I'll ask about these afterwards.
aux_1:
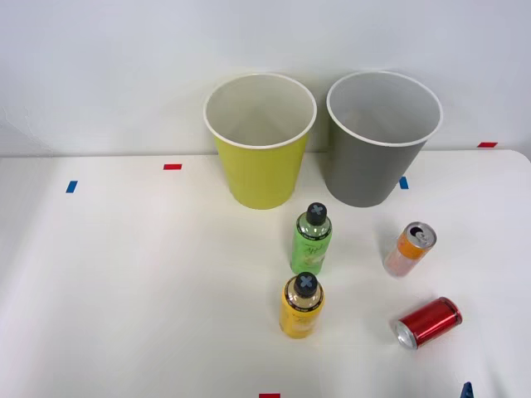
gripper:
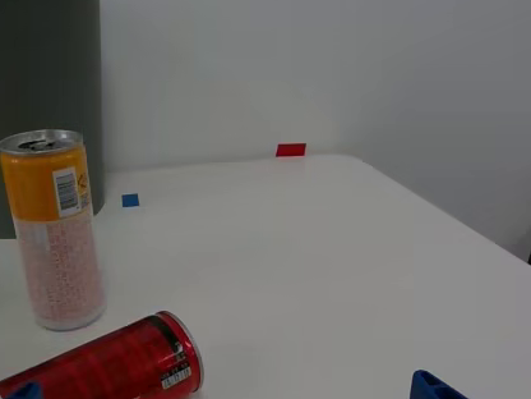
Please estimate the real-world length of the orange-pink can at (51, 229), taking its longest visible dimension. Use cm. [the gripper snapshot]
13.9
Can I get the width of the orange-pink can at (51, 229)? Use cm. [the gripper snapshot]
4.9
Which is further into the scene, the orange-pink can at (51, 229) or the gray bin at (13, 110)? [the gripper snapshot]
gray bin
